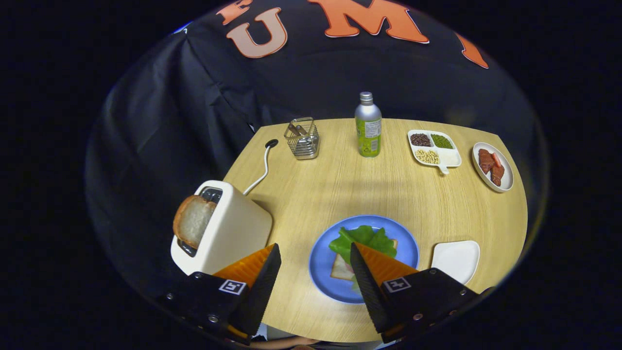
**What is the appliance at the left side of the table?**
A white toaster.

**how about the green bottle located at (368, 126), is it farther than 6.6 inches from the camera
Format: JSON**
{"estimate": true}

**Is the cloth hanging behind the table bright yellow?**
No, it is black.

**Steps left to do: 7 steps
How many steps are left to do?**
7 steps.

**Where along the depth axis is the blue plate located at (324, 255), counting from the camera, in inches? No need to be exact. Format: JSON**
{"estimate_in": 11}

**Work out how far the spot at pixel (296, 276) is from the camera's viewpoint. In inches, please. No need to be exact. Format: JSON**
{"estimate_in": 11}

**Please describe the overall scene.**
A light wooden table holds various food items and kitchen objects, including a white toaster with bread, a bottle, a wire basket and several dishes. A blue plate with bread and green leaves sits near the gripper's two jaws. Dark fabric hangs behind the table, with large orange and pale letters near the top.

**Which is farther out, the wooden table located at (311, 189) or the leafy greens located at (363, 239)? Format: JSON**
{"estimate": "wooden table"}

